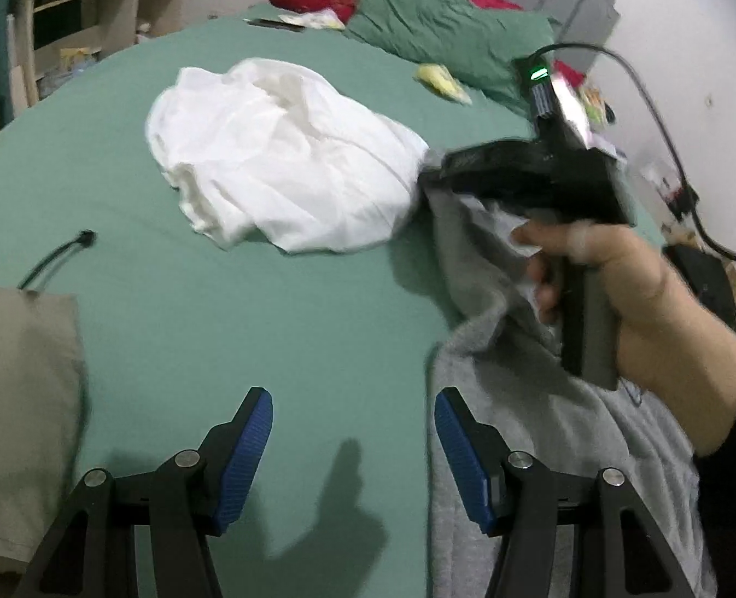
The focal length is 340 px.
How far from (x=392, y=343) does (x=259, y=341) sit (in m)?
0.084

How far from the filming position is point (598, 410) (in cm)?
20.7

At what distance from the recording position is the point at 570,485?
0.220 ft

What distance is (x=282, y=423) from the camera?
16.4cm

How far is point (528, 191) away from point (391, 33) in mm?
889

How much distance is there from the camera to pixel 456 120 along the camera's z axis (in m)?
0.536

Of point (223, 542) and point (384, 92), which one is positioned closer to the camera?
point (223, 542)

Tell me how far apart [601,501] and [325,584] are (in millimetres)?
137

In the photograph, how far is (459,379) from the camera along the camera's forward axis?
8.32 inches

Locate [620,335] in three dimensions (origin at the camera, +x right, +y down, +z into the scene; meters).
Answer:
(0.125, 0.017, 0.131)

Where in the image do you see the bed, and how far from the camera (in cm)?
[249,303], 19.8 cm

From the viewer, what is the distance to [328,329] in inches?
8.09

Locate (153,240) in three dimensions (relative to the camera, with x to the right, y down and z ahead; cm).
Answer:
(-14.8, -4.2, 19.8)

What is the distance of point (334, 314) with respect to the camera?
0.213 meters

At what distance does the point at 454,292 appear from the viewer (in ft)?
0.801

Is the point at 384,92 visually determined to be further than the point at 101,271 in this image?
Yes

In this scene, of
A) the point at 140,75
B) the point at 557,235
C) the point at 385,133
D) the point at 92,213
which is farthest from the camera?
the point at 140,75

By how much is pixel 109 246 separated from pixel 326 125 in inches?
7.80
